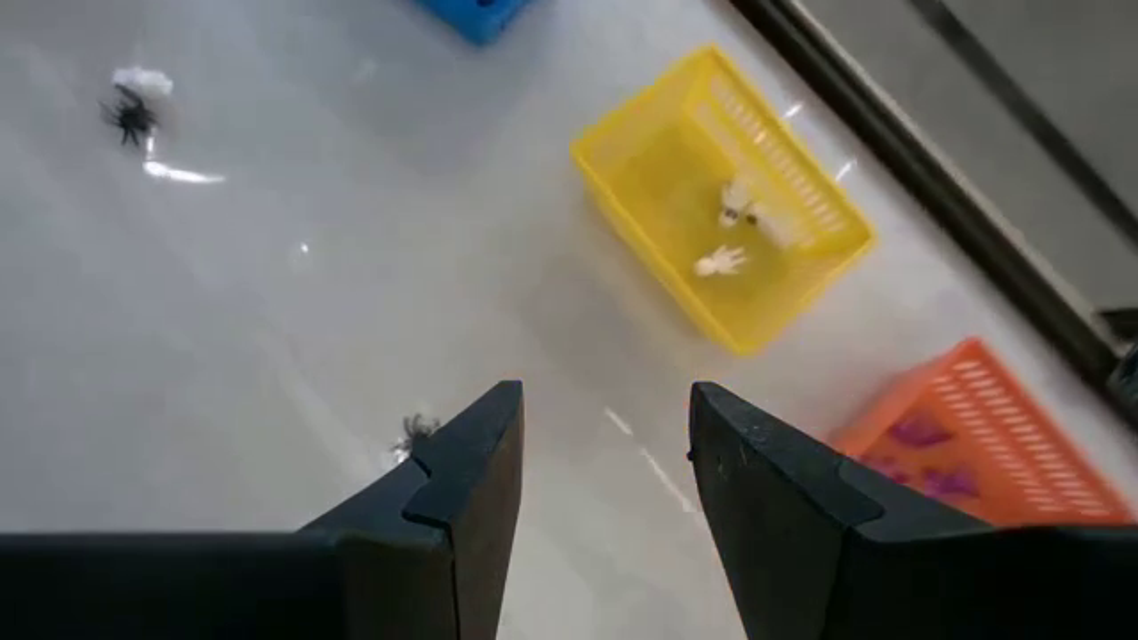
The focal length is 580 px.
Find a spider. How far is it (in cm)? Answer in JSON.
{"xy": [132, 116], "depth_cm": 34.7}
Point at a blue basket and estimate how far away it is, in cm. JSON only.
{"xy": [488, 25], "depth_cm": 34.8}
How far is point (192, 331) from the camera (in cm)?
33.3
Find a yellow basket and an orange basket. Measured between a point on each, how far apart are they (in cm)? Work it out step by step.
Yellow basket: at (697, 134), depth: about 37.9 cm
Orange basket: at (957, 436), depth: about 37.0 cm
Difference in the image plane: about 25.8 cm
Depth difference = 37.9 - 37.0 = 0.9 cm
Distance = sqrt(difference in the image plane^2 + depth difference^2) = sqrt(25.8^2 + 0.9^2) = 25.8 cm
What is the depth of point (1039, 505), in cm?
36.2
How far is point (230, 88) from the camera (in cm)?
35.7
